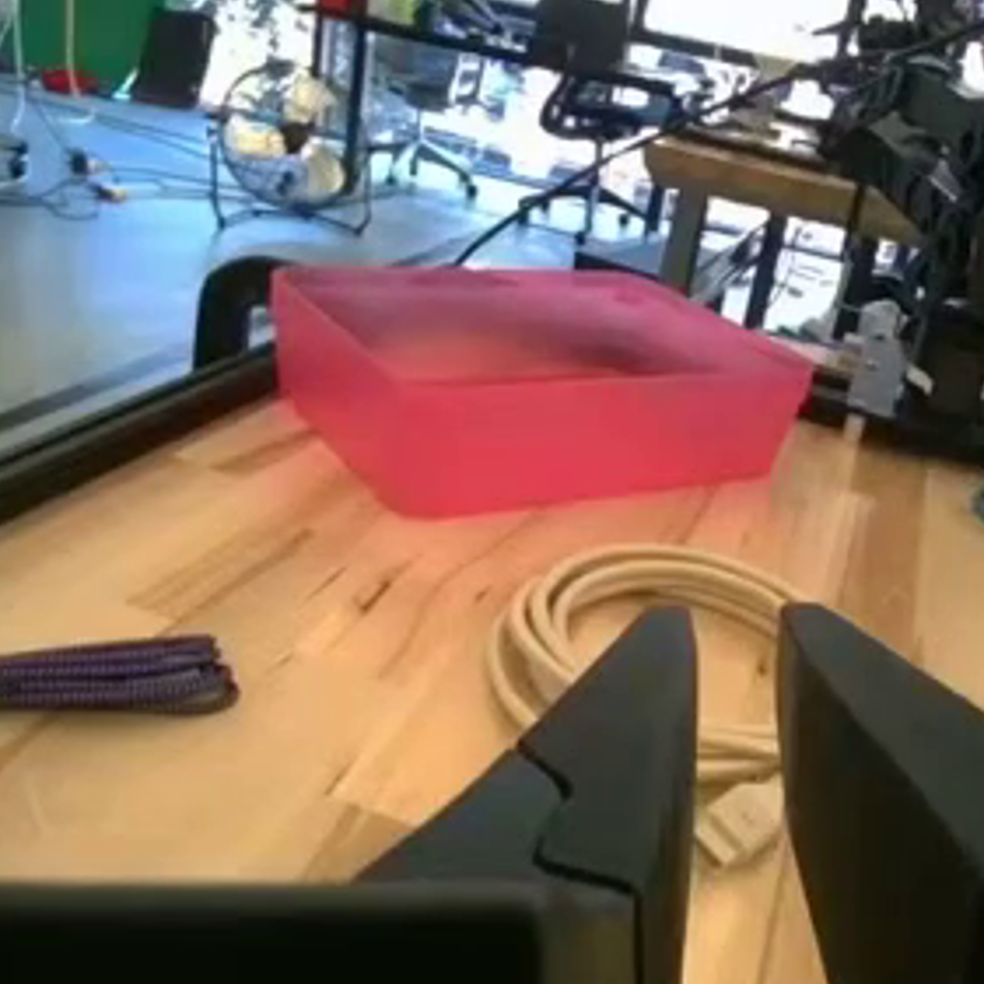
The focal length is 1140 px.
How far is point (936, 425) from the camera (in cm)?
73.1
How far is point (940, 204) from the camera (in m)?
0.723
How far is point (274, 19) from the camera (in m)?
4.660
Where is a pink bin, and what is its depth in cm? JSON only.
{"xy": [502, 386], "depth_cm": 49.3}
